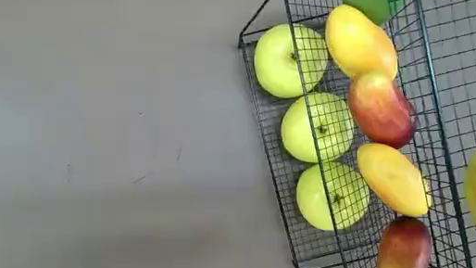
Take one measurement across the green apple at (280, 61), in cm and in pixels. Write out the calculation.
Real size ≈ 10.9 cm
Opposite edges: (254, 61), (327, 61)
Size in pixels = 327 - 254 = 73 px
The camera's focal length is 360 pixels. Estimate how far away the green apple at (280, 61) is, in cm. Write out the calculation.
Depth = focal length · real size / size in pixels = 360 · 10.9 / 73 = 53.8 cm
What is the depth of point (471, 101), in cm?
62.2
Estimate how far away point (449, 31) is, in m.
0.613
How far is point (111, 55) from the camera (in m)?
0.613
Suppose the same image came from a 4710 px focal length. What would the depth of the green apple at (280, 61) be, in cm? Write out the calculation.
Depth = focal length · real size / size in pixels = 4710 · 10.9 / 73 = 703.3 cm
